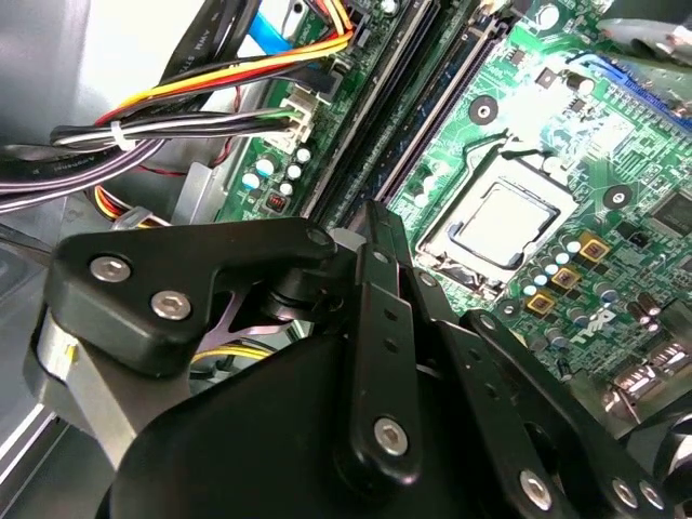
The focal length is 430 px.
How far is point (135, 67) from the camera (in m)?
0.195
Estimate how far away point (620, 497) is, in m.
0.075
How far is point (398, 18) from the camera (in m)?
0.160
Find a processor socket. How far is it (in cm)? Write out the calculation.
Location: (508, 210)
Edge pixels: (439, 272), (538, 169)
Size in pixels = √((538 − 439)² + (272 − 169)²) = 143 px
Physical size ≈ 6.7 cm
Depth = focal length × physical size ÷ size in pixels = 430 × 6.7 ÷ 143 = 20.1 cm
